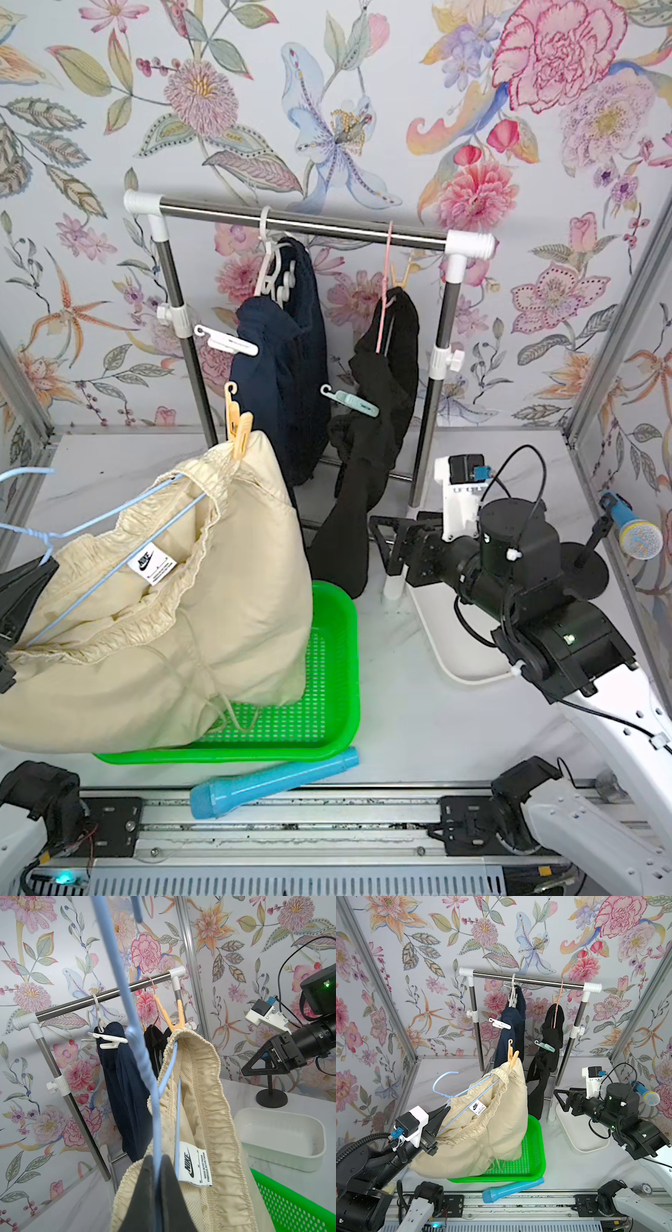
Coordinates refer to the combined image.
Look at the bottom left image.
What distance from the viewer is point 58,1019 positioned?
63.0cm

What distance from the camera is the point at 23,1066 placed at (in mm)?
579

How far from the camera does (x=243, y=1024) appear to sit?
3.029 feet

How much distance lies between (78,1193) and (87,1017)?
1.924 ft

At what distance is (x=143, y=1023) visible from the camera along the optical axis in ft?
2.808

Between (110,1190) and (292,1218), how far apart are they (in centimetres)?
46.2

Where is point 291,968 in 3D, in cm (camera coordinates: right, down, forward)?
(44.6, -32.4, 70.1)

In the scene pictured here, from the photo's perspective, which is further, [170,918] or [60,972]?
[170,918]

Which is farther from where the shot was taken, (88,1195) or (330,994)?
(88,1195)

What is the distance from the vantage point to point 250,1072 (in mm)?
380

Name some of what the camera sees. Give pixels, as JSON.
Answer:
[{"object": "blue hanger", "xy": [144, 1070]}]

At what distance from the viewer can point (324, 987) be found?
0.315 m

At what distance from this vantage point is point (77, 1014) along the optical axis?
670 mm

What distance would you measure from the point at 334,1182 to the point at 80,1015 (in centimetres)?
88.0

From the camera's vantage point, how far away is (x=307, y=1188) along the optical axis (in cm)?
50.2

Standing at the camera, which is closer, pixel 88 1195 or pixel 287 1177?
pixel 287 1177

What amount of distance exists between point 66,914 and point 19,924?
0.507 ft

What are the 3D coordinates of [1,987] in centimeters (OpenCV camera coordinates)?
(-49.1, -21.1, 52.3)
